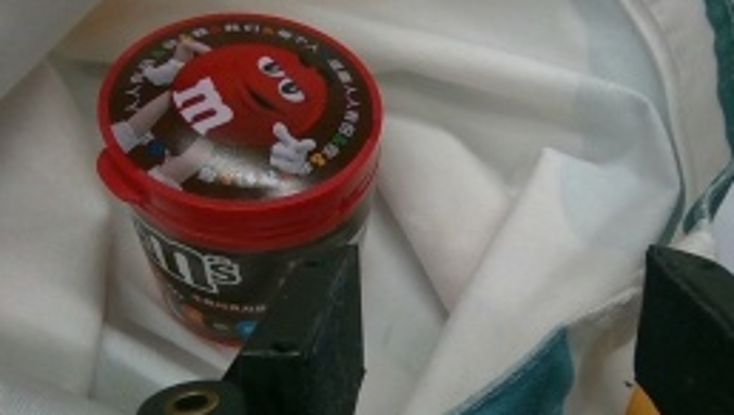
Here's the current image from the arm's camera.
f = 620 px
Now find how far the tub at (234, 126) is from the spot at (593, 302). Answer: approximately 3.7in
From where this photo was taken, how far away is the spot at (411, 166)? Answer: approximately 8.2in
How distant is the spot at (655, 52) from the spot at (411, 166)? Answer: approximately 3.5in
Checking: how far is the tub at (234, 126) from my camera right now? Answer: approximately 5.6in
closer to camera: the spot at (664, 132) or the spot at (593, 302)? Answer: the spot at (593, 302)
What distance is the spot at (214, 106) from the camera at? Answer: approximately 5.7in
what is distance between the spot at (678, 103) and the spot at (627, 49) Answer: approximately 1.2in
